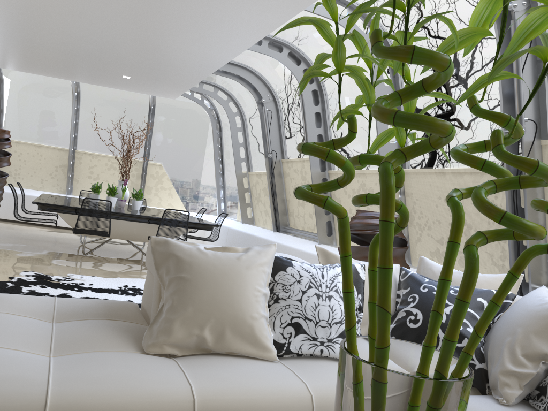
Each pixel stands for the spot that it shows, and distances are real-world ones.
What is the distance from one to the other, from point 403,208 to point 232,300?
52.7 inches

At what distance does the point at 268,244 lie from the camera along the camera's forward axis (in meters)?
2.33

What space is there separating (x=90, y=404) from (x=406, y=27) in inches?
55.0

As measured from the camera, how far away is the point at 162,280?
217 centimetres

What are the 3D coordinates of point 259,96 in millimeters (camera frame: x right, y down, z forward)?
(-228, -1754, 7642)

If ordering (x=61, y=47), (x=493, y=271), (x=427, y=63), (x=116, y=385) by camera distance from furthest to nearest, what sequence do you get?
(x=61, y=47)
(x=493, y=271)
(x=116, y=385)
(x=427, y=63)

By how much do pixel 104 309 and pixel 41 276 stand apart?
3.19 m

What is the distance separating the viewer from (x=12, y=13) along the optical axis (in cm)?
548

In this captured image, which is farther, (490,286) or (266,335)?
(490,286)

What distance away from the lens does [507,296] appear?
7.78 ft

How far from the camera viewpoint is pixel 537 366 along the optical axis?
191 centimetres

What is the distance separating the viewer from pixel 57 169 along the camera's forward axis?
1037 centimetres

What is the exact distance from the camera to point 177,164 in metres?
10.7

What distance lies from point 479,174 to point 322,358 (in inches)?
105

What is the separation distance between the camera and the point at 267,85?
7.56 meters

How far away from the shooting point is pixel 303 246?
647cm

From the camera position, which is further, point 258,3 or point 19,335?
point 258,3

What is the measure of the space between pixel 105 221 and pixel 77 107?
4.51 meters

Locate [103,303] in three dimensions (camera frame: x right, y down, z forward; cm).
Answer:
(-92, 53, 256)

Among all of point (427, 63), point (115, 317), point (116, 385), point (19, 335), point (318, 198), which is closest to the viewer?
point (427, 63)

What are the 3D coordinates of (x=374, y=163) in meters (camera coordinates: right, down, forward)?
(0.18, -0.07, 0.83)

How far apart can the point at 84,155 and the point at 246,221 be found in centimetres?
399

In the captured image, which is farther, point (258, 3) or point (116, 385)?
point (258, 3)
